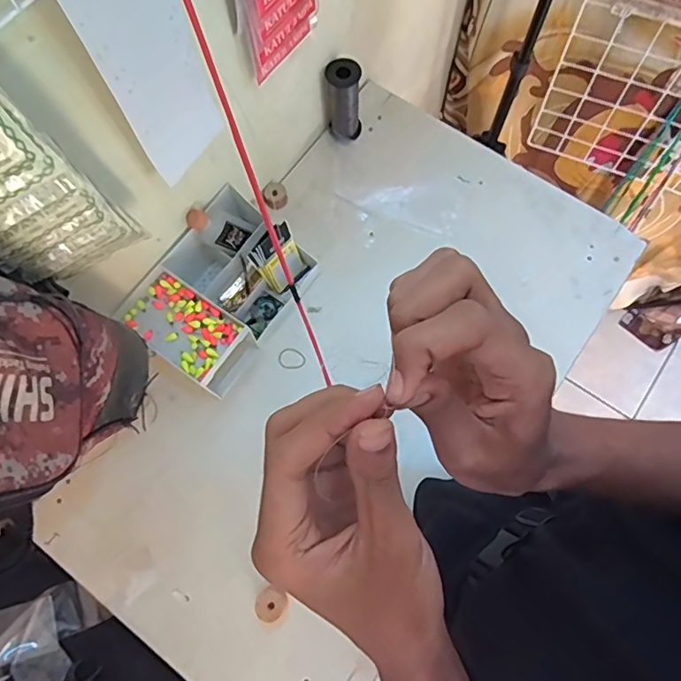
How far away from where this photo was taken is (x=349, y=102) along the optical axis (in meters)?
0.742

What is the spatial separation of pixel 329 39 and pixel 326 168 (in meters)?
0.169

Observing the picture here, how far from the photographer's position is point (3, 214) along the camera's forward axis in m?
0.362

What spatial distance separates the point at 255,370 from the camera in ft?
2.302

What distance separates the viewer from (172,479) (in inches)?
25.95

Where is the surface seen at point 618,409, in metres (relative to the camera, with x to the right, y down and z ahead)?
(0.724, 0.181, 1.359)

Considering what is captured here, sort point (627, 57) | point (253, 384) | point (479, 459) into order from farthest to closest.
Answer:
point (627, 57) > point (253, 384) > point (479, 459)

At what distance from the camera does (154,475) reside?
0.663 meters

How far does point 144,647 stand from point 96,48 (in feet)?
2.031

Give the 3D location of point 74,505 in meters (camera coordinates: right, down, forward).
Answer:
(-0.340, 0.211, 0.668)

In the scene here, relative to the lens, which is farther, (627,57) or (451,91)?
(451,91)

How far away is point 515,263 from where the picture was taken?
0.744 meters

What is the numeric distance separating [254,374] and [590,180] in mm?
901

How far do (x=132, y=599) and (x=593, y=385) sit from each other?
1.204m

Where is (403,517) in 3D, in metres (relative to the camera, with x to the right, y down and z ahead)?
(0.025, 0.070, 0.207)

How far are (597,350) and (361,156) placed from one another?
3.085 ft

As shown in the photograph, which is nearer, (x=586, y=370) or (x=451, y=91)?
(x=451, y=91)

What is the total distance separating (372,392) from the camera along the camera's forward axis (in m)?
0.195

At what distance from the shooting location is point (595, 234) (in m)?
0.744

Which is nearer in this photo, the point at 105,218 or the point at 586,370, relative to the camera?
the point at 105,218

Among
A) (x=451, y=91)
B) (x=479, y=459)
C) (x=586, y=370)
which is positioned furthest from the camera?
(x=586, y=370)

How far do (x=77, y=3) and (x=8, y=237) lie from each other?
6.64 inches

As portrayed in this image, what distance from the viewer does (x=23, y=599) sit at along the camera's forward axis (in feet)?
2.051
